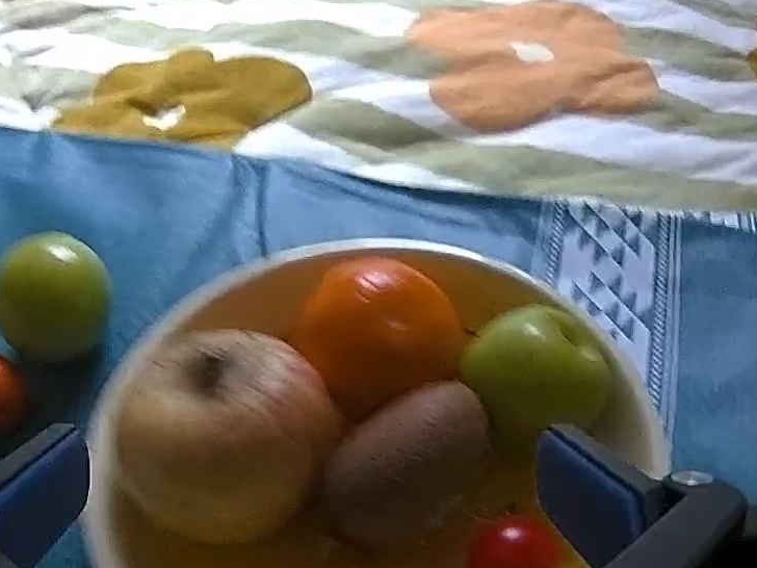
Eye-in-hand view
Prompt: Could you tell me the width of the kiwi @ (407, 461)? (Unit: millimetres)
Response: I'd say 42 millimetres.

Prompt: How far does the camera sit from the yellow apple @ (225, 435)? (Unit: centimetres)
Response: 22.9 centimetres or so.

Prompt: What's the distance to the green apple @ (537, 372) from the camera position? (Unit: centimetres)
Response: 25.6 centimetres.

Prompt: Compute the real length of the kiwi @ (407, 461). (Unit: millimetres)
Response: Probably 60 millimetres.

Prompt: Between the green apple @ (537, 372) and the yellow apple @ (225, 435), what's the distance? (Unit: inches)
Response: approx 4.2 inches

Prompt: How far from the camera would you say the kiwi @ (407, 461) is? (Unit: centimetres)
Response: 23.8 centimetres from the camera.

